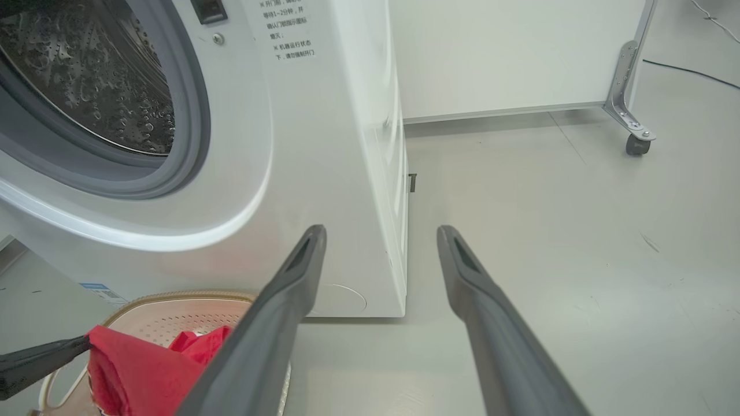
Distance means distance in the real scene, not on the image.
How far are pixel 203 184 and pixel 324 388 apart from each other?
1.047 feet

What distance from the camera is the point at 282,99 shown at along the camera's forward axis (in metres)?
0.21

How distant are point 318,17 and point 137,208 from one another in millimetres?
318

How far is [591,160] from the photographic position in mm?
661

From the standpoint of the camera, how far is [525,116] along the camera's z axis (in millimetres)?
849

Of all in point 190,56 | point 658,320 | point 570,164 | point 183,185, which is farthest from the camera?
point 570,164

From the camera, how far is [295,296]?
7.8 cm

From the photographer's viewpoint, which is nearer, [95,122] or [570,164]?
[95,122]

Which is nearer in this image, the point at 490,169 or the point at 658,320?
the point at 658,320

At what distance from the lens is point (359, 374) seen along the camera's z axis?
415 millimetres

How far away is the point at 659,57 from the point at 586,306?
54.27 inches

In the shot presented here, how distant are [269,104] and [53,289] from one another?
2.811 ft

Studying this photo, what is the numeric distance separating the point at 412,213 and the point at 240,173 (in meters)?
0.43

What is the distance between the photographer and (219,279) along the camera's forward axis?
0.40m

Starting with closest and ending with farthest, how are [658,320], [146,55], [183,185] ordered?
[183,185] < [658,320] < [146,55]

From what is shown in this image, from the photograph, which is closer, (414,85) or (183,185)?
(183,185)

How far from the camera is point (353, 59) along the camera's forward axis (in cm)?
20.9

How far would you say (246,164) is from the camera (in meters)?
0.28

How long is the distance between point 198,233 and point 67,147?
201mm

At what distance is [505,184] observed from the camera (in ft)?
2.17

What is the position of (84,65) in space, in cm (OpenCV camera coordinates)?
(-44.8, -26.1, 43.2)

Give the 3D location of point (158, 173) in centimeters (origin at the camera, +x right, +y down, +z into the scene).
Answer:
(-21.8, -5.8, 29.5)

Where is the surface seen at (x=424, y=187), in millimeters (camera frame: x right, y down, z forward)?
(142, -105, 706)
